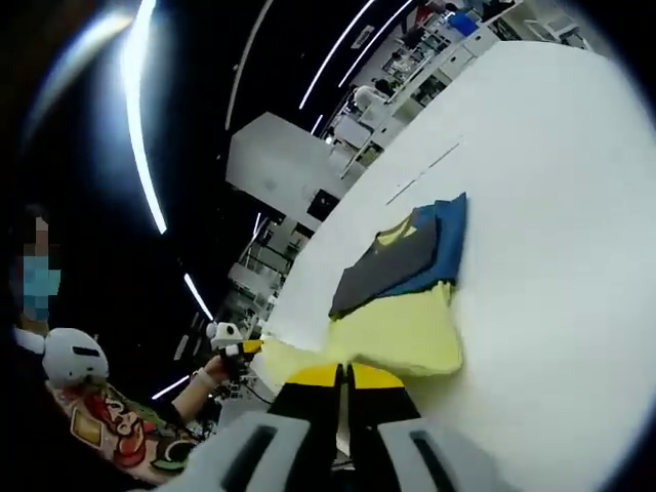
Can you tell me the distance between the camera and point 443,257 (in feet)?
0.868

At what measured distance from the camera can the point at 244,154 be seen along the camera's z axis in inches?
108.60

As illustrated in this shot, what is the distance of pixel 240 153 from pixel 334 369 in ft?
11.528

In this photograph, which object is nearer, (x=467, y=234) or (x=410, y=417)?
(x=410, y=417)

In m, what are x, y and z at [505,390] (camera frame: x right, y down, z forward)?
(0.132, 0.102, 0.112)

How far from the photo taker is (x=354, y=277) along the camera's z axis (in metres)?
0.515

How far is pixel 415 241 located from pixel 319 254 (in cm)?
83.1

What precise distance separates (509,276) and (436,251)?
0.132m

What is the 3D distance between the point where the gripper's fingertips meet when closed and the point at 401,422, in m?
0.073

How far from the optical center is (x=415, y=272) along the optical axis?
0.302 metres

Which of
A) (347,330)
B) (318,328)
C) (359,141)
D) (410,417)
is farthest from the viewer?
(359,141)

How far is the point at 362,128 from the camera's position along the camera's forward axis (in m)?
2.129

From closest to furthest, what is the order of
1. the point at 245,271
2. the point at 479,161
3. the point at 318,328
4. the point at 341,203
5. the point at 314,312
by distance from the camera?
the point at 479,161, the point at 318,328, the point at 314,312, the point at 341,203, the point at 245,271

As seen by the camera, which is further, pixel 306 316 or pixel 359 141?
pixel 359 141

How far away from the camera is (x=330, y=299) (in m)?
0.606

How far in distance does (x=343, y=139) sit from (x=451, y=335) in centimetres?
265.9

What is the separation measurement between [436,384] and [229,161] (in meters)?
3.803

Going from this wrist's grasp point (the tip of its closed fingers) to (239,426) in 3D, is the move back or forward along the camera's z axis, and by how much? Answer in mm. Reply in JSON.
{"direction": "back", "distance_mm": 79}

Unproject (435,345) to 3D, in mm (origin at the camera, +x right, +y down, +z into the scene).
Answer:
(103, 91, 208)

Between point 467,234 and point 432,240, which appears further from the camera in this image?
point 432,240

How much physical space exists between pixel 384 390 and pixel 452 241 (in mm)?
239

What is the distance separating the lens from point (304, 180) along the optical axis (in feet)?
9.382

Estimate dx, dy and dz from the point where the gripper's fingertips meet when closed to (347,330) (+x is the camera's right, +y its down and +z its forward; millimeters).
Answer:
(3, 77, 277)

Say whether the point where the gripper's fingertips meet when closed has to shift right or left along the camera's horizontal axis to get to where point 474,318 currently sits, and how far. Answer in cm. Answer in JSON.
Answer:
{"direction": "right", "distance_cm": 12.4}

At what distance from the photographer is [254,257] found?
5.716 metres

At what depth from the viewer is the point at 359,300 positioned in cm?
41.3

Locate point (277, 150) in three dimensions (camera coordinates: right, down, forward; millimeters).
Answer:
(-930, -1649, 2783)
